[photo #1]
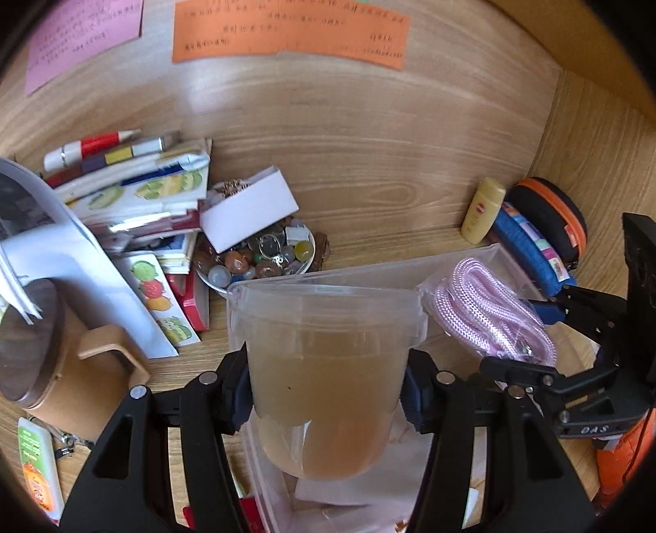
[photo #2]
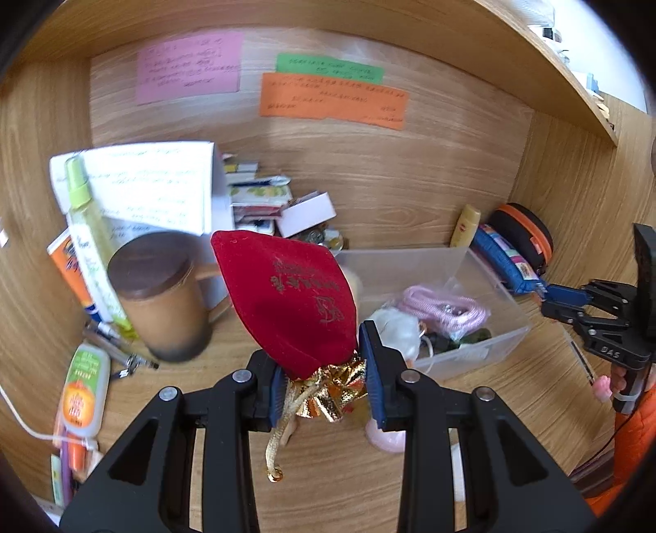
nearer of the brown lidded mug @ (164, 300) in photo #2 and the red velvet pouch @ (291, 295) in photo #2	The red velvet pouch
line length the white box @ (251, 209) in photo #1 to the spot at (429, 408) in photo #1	16.3cm
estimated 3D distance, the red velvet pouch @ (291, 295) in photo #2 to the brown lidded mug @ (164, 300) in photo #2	15.3cm
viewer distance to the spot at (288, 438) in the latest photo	18.8cm
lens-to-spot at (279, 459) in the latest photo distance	17.0cm
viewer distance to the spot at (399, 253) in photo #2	31.4cm
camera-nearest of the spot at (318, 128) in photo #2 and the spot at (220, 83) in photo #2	The spot at (220, 83) in photo #2
